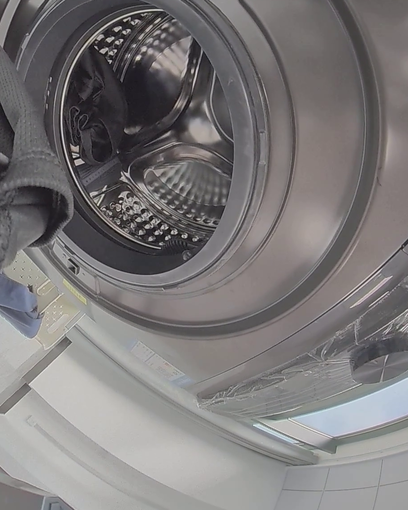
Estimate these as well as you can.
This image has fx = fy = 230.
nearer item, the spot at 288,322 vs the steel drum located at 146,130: spot at 288,322
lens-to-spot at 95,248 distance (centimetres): 29.5
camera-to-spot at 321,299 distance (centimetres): 17.8
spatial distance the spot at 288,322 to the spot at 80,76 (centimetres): 39.4
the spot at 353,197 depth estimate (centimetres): 13.5
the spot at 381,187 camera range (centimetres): 12.1
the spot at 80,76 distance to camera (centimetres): 23.3
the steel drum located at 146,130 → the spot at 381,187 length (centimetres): 47.1
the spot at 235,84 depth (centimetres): 11.7
